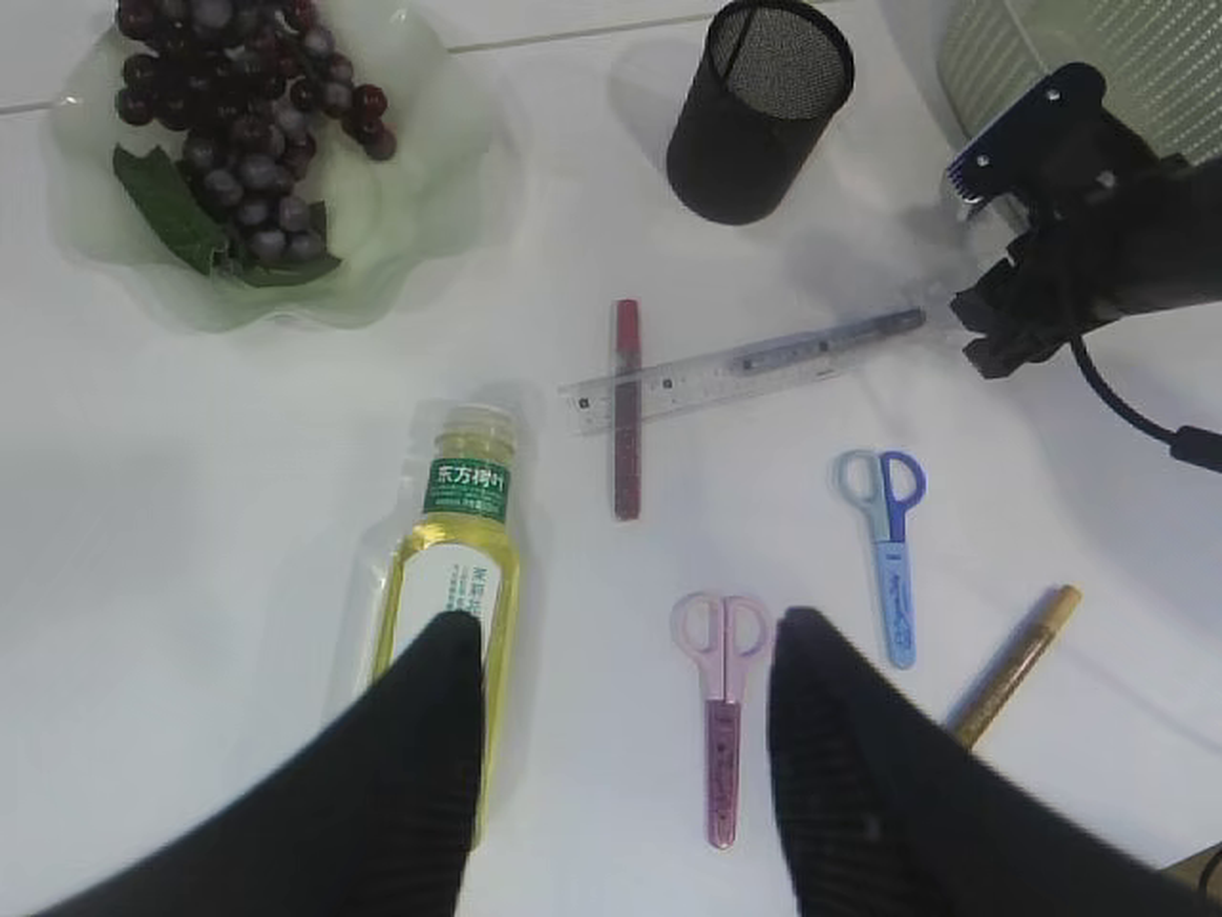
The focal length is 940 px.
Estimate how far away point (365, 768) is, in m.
0.081
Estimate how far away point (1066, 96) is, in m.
0.421
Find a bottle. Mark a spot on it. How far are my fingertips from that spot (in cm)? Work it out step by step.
Where the fingertips would meet: pixel (629, 674), depth ≈ 12.0 cm
Bottle: pixel (455, 562), depth ≈ 42.8 cm
Forward = object depth - fingertip depth = 42.8 - 12.0 = 30.8 cm
Right of the fingertips ≈ -7.4 cm
Down from the fingertips ≈ 3.0 cm
Total distance = √(forward² + right² + down²) = √(30.8² + (-7.4)² + 3.0²) = 31.8 cm
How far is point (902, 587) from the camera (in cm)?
52.1
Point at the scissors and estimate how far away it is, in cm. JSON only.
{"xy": [722, 663], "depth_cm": 49.6}
